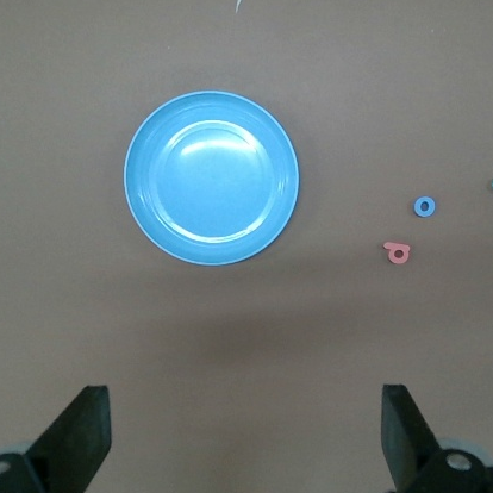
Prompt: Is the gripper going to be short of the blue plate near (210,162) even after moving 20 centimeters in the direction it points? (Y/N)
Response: Y.

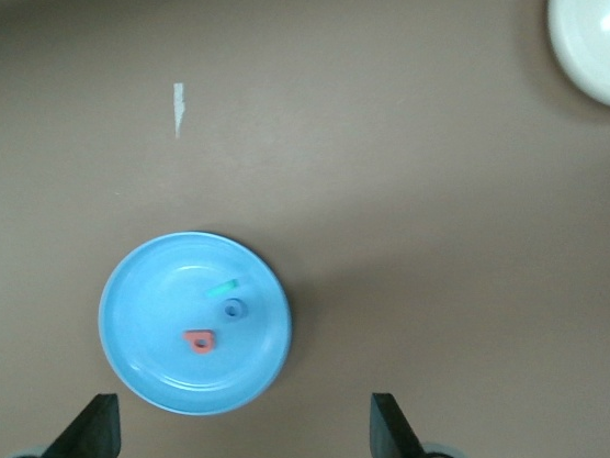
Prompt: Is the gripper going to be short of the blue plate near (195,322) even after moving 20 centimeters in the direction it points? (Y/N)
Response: Y.

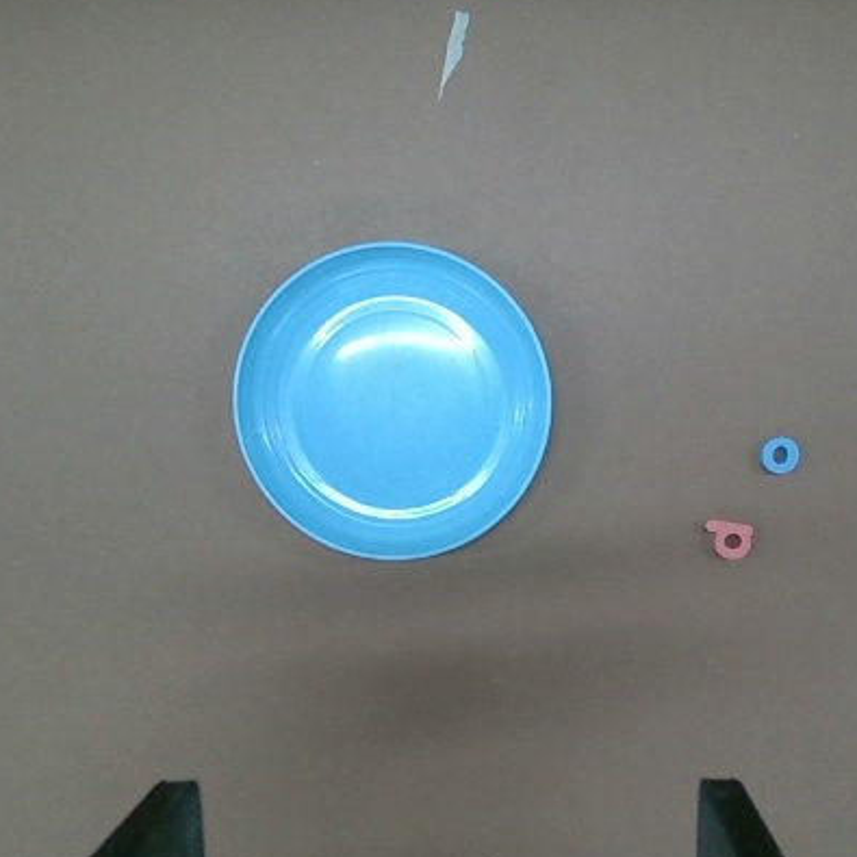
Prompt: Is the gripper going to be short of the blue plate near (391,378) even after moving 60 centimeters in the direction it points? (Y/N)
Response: N.

